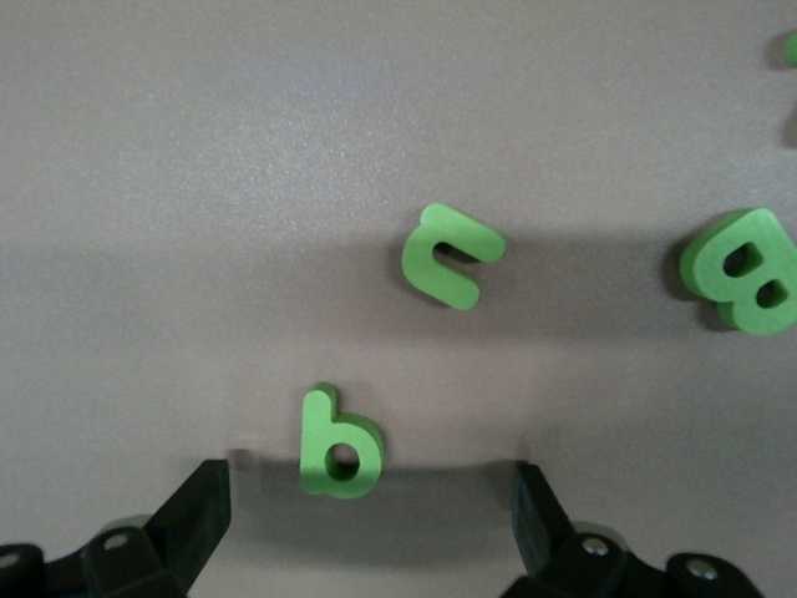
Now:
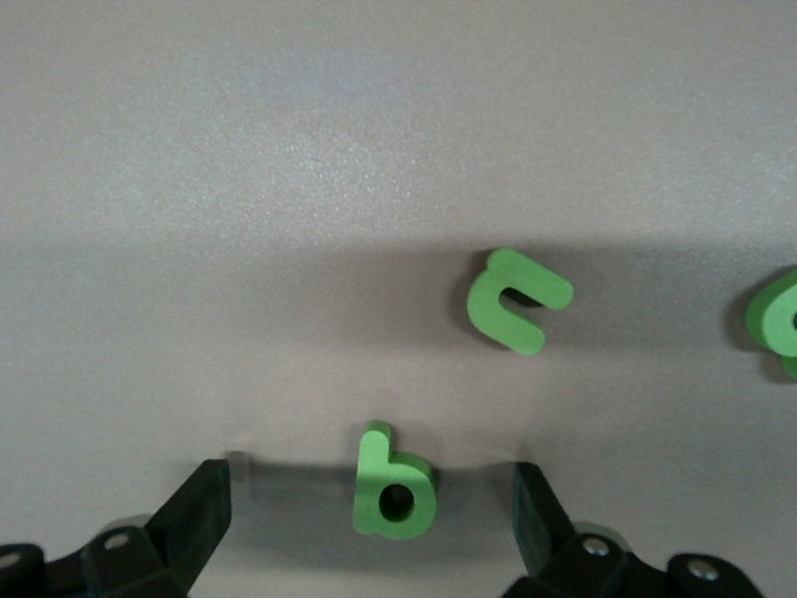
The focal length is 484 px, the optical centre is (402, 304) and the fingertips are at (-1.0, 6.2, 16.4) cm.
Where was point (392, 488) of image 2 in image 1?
[338, 448]
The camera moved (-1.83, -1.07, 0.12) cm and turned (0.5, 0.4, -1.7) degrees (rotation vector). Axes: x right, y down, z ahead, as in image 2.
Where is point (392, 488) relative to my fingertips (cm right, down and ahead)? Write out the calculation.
Match in image 1: (338, 448)
Lens distortion: small
Without the rotation = (338, 448) rotated by (-0.5, -0.4, 1.7) degrees = (330, 451)
Parallax in x = 330 - 392 = -62 px
Pixels from centre = 330 - 402 = -72 px
Depth = (focal length * move right - pixels from centre * move ahead) / parallax = (484 * (-1.83) - (-72) * 0.12) / (-62) = (-885.72 - (-8.64)) / (-62) = -877.08 / (-62) = 14.1 cm
Right of the camera = (x - centre x) * depth / focal length = (392 - 402) * 14.1 / 484 = -0.3 cm
Down from the camera = (y - centre y) * depth / focal length = (488 - 304) * 14.1 / 484 = 5.4 cm
Offset = (right, down, depth) - fingertips = (-0.3, 5.4, 14.1) - (-1.0, 6.2, 16.4) = (0.7, -0.8, -2.3) cm
If I closed now, would that point be between the fingertips? maybe
